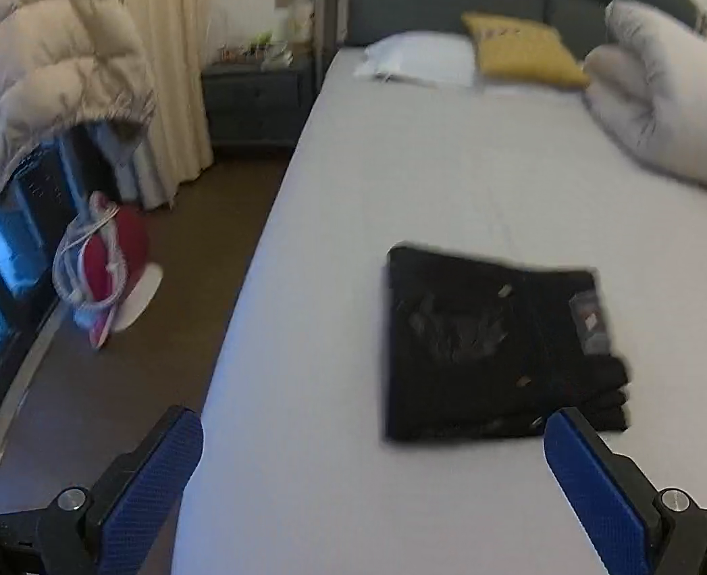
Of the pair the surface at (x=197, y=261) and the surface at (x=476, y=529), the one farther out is the surface at (x=197, y=261).
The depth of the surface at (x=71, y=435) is 1.089 metres.
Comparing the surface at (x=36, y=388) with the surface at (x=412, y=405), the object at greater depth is the surface at (x=36, y=388).
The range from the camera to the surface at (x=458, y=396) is 0.455 metres.
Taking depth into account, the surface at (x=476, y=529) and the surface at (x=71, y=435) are 1.314 metres apart.
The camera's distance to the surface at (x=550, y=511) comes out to 0.359 metres.
